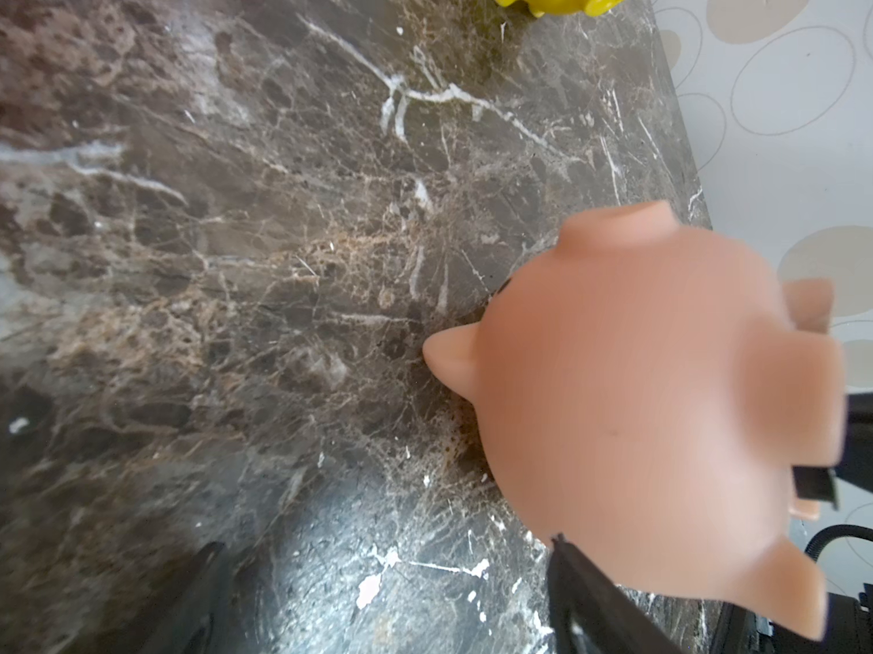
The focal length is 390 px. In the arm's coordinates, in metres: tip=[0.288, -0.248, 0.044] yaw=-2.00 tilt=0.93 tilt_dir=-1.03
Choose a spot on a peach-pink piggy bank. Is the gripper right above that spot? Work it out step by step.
Peach-pink piggy bank: at (645, 368)
Spot straight below the gripper: (322, 539)
Error right in the image ~ 0.048 m
Error up in the image ~ 0.044 m
Image right, in the arm's axes = (cos(yaw), sin(yaw)) = (cos(-2.00), sin(-2.00)) = (-0.416, -0.909)
Image up, in the arm's axes = (-sin(yaw), cos(yaw)) = (0.909, -0.416)
Move = error right * image right + error up * image up = 0.048 * (-0.416, -0.909) + 0.044 * (0.909, -0.416) = (0.020, -0.062) m
New position = tip + move = (0.288, -0.248) + (0.020, -0.062) = (0.308, -0.310) m
Distance to move = sqrt(0.020**2 + (-0.062)**2) = 0.065 m
Lined up (within 0.02 m)? 0.065 >= 0.02, so no
